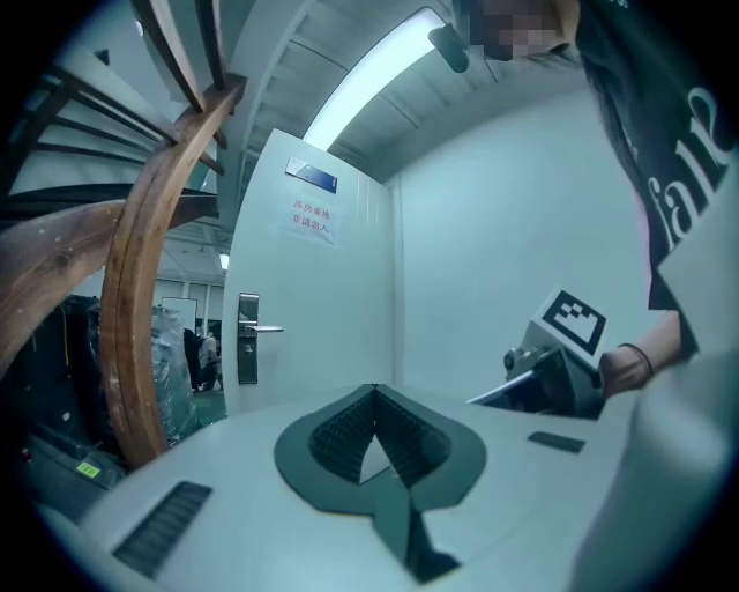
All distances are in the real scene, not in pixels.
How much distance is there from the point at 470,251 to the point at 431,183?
1.780 feet

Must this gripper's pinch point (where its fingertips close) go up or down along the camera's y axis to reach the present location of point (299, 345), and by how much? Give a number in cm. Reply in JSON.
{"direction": "down", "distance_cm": 15.0}

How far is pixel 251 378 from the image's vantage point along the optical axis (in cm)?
53.3

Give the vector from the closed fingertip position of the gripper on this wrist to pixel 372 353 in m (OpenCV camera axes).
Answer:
(-0.008, 0.264, 0.839)

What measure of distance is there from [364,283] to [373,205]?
0.545m

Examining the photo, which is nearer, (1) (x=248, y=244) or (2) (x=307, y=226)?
(1) (x=248, y=244)

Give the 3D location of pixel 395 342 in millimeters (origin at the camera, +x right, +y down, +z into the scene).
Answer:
(146, 293, 1078)

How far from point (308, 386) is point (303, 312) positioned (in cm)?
32.6

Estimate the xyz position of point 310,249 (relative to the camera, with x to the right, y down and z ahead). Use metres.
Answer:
(-0.284, -0.217, 0.755)

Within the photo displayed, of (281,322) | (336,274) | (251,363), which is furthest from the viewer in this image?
(336,274)

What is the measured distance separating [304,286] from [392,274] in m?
0.587

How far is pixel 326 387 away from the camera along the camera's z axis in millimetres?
739

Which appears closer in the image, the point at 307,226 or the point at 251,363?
the point at 251,363

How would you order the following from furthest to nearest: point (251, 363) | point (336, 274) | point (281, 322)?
point (336, 274) > point (281, 322) > point (251, 363)

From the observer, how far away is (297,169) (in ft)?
2.372

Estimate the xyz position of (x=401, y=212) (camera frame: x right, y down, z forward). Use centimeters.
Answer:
(20.1, -58.9, 113.6)

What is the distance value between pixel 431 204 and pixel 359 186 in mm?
463

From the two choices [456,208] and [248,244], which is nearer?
[248,244]

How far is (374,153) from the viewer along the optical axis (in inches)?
54.46

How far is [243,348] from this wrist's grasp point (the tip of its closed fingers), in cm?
64.7

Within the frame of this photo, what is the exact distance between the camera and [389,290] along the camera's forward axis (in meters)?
1.090

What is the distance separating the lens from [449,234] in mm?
866

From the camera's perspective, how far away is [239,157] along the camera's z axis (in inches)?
41.84

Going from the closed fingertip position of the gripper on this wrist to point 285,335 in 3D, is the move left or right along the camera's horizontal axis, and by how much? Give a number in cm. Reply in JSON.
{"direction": "left", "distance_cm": 35.6}

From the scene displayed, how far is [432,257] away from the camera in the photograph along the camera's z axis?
0.940 m

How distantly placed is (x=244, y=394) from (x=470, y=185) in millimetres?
1419

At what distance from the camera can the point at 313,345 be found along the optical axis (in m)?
0.726
